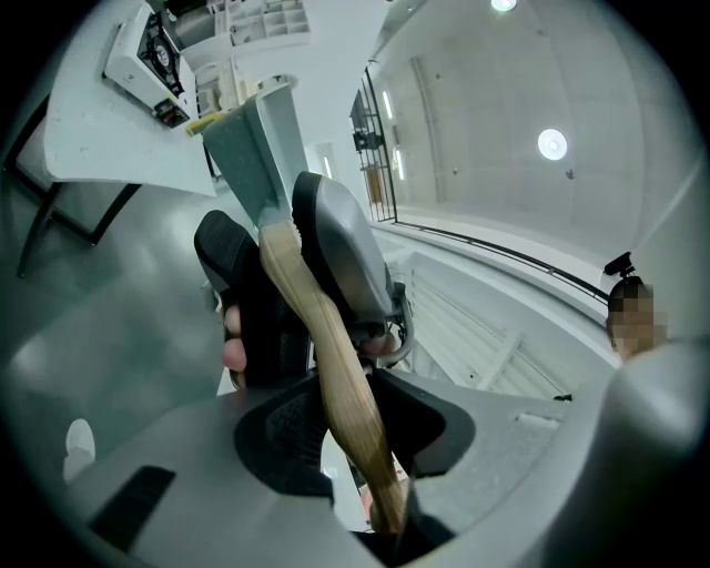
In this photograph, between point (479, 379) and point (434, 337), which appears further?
point (434, 337)

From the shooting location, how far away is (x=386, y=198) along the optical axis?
430.5 centimetres

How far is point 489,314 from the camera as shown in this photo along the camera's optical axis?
1484 millimetres

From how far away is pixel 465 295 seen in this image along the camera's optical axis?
1739mm

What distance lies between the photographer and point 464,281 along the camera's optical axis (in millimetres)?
1642

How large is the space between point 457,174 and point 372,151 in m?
2.209

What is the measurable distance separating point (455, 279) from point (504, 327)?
0.749 m

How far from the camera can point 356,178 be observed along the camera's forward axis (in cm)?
359.4

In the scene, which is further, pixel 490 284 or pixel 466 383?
pixel 466 383

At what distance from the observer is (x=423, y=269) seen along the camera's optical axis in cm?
233.3

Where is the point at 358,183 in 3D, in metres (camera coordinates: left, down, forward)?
(-0.078, -2.456, 3.680)

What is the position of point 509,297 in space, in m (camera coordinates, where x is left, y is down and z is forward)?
(-1.335, 0.110, 1.150)

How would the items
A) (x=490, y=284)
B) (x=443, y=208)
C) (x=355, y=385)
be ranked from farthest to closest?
(x=443, y=208), (x=490, y=284), (x=355, y=385)

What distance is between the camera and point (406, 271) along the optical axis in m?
2.544

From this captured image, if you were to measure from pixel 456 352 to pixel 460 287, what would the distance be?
4.001 ft

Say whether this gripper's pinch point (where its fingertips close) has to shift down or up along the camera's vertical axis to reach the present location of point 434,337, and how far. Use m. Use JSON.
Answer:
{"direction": "down", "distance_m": 0.896}

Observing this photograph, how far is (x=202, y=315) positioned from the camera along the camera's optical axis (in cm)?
125.7

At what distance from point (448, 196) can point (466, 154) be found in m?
1.105

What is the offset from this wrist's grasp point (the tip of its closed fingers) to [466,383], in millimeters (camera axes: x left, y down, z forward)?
(-1798, 1550, 2102)

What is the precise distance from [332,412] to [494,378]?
8.349 feet

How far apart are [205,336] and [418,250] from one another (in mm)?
2707

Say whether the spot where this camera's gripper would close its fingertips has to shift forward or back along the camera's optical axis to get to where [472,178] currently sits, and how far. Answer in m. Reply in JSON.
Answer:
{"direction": "forward", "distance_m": 2.856}

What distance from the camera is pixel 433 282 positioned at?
7.382 feet

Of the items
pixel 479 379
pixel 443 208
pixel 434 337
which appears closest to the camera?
pixel 479 379

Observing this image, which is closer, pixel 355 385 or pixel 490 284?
pixel 355 385

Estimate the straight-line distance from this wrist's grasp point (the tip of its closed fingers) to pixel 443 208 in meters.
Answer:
4.828

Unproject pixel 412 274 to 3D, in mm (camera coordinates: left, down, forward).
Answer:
(-923, -174, 2656)
